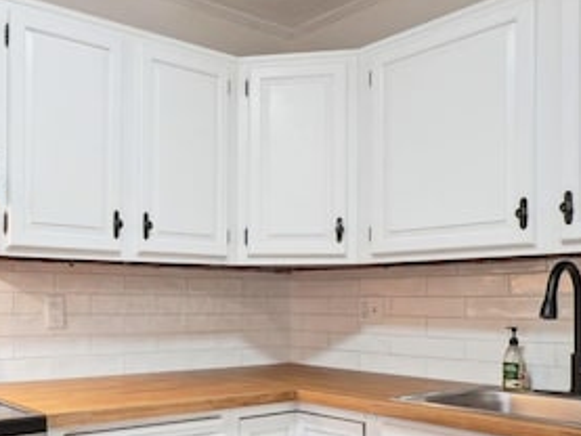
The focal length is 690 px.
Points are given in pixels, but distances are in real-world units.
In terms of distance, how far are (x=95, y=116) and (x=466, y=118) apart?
3.85ft

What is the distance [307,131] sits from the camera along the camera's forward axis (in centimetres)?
267

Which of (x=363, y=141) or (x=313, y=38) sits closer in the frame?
(x=363, y=141)

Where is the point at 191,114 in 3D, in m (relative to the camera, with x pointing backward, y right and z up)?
(-2.53, -0.36, 0.37)

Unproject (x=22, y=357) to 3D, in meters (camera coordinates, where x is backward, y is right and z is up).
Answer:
(-2.28, -0.94, -0.49)

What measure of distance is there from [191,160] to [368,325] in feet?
3.36

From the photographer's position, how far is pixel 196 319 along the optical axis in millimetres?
2880

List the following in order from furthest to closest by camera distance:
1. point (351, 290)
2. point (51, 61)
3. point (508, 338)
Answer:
point (351, 290), point (508, 338), point (51, 61)

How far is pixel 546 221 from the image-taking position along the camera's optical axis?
219 centimetres

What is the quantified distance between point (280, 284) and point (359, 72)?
3.38 ft

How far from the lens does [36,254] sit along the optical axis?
6.79 ft

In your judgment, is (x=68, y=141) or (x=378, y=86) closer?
(x=68, y=141)

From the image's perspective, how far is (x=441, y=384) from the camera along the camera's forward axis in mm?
2591

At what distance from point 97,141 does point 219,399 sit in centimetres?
92

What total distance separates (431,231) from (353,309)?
0.69 metres

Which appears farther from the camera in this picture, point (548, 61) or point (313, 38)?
point (313, 38)

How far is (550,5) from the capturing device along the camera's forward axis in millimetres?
2237

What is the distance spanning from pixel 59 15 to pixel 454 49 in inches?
49.4

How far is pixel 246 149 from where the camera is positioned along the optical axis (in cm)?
267

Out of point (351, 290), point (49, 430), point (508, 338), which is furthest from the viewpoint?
point (351, 290)

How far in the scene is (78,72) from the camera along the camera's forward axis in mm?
2208

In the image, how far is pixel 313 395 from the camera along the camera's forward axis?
2.25 meters

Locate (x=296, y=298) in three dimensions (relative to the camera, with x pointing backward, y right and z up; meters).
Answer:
(-3.22, 0.02, -0.37)
